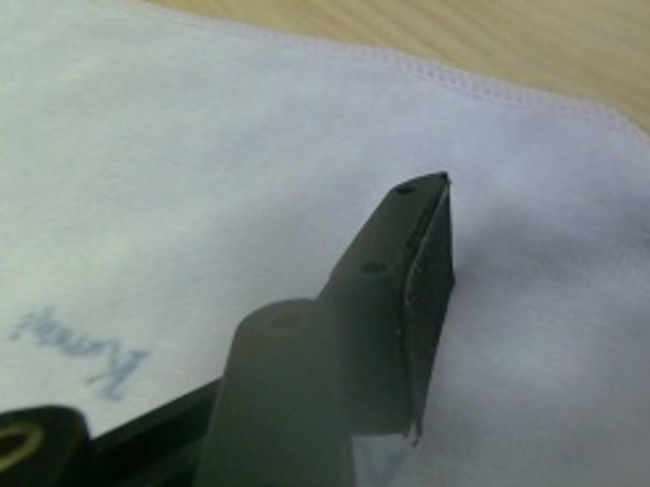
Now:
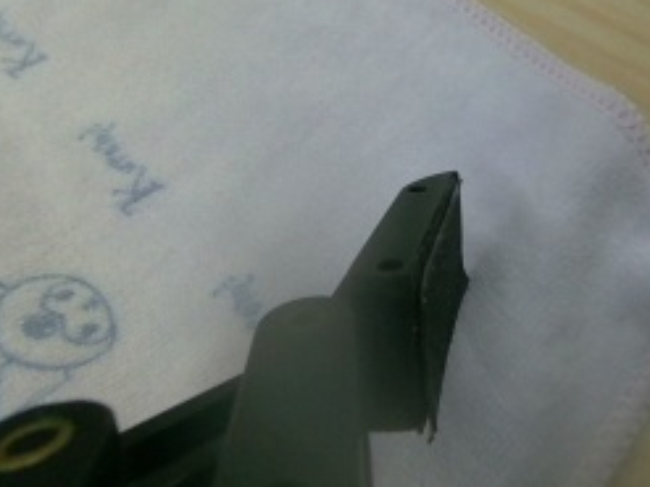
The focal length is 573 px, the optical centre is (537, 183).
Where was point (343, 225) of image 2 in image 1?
hidden
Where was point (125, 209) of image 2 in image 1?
hidden
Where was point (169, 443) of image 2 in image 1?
on the gripper
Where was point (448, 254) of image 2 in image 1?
on the gripper
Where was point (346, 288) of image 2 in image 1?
on the gripper
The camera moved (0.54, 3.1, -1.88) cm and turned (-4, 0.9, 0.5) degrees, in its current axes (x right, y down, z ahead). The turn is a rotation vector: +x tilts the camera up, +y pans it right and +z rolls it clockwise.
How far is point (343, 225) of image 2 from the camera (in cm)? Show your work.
Same point in image 1: hidden, so can't triangulate
Depth by eye ~ 10.3 cm
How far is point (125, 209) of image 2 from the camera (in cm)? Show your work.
Same point in image 1: hidden, so can't triangulate
Depth by eye ~ 10.6 cm
